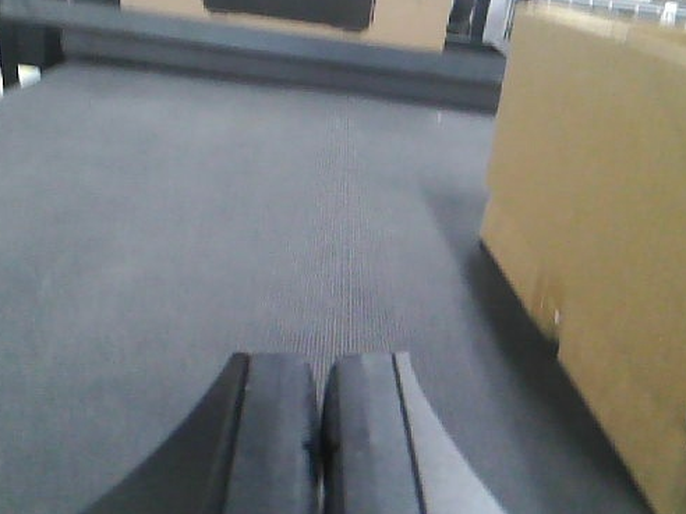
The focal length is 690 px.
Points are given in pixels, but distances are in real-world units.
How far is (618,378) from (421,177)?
379mm

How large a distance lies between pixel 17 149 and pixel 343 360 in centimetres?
60.2

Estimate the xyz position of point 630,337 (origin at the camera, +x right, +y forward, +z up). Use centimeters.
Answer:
(13.5, 33.7, -3.7)

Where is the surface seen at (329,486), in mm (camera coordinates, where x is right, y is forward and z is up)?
(-2, 80, -26)

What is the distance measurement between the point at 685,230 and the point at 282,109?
0.633 metres

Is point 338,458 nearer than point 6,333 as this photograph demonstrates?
Yes

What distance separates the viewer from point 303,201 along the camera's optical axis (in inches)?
23.39

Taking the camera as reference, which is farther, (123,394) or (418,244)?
(418,244)

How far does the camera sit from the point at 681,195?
0.958ft

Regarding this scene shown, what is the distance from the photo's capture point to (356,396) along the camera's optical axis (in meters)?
0.094

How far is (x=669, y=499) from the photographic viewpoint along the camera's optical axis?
0.308 m

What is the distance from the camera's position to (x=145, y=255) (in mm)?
467

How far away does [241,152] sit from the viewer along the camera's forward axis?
689 mm

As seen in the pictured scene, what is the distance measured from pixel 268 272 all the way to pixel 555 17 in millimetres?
247

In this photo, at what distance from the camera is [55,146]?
634 millimetres

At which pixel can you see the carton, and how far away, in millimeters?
(632, 215), 332 millimeters

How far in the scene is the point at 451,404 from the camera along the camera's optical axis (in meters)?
0.371

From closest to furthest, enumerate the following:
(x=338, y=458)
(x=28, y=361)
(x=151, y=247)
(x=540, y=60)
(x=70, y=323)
(x=338, y=458)
(x=28, y=361)
(x=70, y=323)
(x=540, y=60)
(x=151, y=247)
